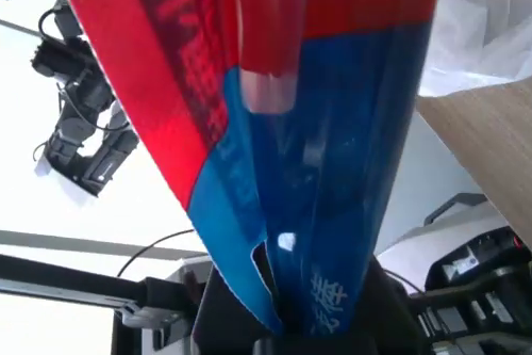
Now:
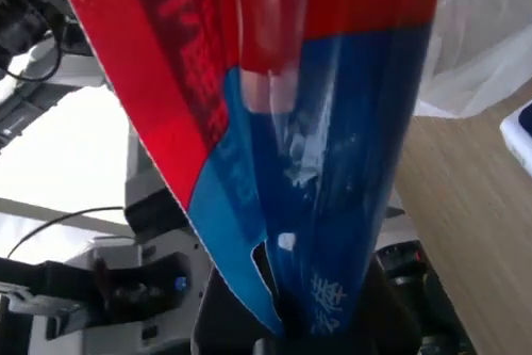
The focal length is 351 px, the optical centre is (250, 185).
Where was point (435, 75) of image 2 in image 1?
[486, 44]
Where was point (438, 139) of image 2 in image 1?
[502, 106]
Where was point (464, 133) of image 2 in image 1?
[529, 95]
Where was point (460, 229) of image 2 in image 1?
out of view
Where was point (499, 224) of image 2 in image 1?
out of view
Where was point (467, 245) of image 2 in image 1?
out of view
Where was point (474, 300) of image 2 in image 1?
out of view
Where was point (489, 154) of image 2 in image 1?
out of view
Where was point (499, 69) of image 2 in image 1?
out of view
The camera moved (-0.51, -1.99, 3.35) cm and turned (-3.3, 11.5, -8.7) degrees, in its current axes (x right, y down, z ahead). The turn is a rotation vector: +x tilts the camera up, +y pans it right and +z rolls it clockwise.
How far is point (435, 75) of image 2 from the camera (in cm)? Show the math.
Match in image 1: (486, 44)
Lens distortion: small
With the camera's turn undone = (486, 44) rotated by (3.3, -11.5, 8.7) degrees = (416, 66)
Parallax in x = 416 − 435 = -19 px
Pixels from centre = 416 − 250 = 166 px
Depth = (focal length × move right − pixels from centre × move ahead) / parallax = (351 × (-0.51) − 166 × 3.35) / (-19) = (-179.01 − 556.1) / (-19) = -735.11 / (-19) = 38.7 cm
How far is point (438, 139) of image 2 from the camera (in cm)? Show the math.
Match in image 1: (502, 106)
Lens distortion: small
With the camera's turn undone = (502, 106) rotated by (3.3, -11.5, 8.7) degrees = (419, 125)
Parallax in x = 419 − 438 = -19 px
Pixels from centre = 419 − 250 = 169 px
Depth = (focal length × move right − pixels from centre × move ahead) / parallax = (351 × (-0.51) − 169 × 3.35) / (-19) = (-179.01 − 566.15) / (-19) = -745.16 / (-19) = 39.2 cm
